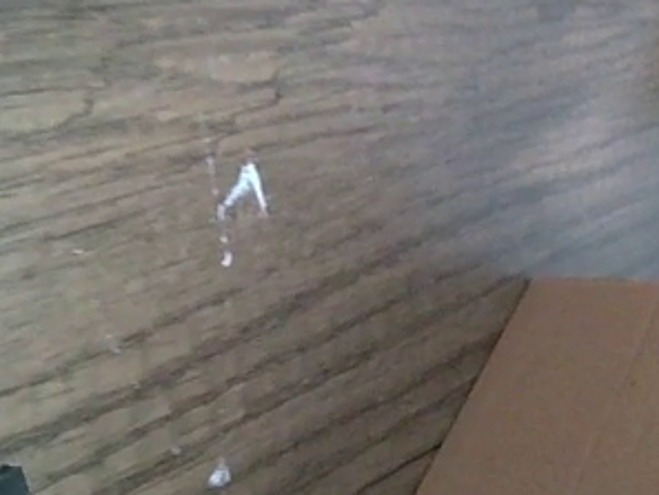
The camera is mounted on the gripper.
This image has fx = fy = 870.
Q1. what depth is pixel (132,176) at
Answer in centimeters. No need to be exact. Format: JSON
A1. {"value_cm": 18}

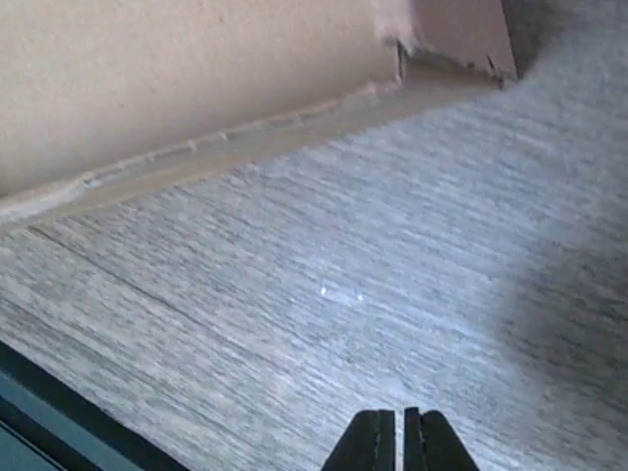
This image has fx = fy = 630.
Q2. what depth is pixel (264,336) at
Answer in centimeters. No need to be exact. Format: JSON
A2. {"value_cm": 15}

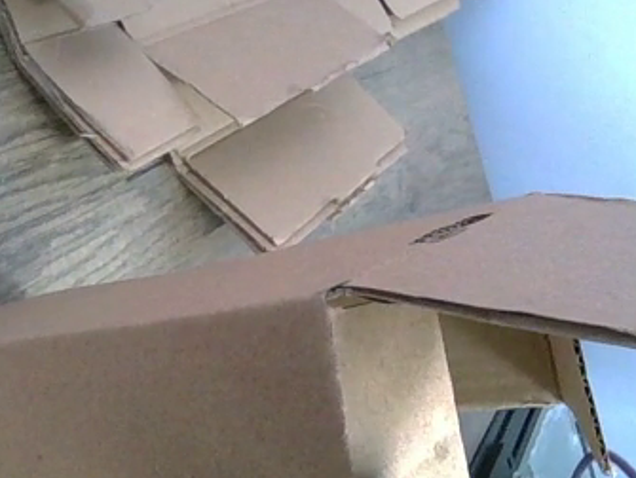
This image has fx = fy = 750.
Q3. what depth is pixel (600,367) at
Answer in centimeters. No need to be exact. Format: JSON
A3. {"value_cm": 78}

